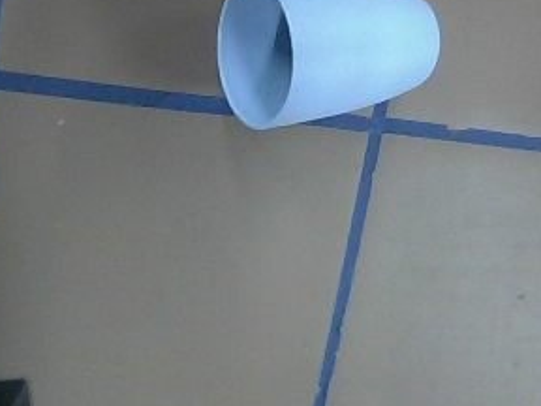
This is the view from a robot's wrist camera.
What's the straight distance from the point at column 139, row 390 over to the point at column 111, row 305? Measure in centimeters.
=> The distance is about 5.7 cm.
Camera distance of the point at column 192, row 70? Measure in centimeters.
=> I'd estimate 48.0 cm.
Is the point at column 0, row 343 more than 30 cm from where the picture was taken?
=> Yes.
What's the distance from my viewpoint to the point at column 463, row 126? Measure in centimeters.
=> Its depth is about 57.4 cm.
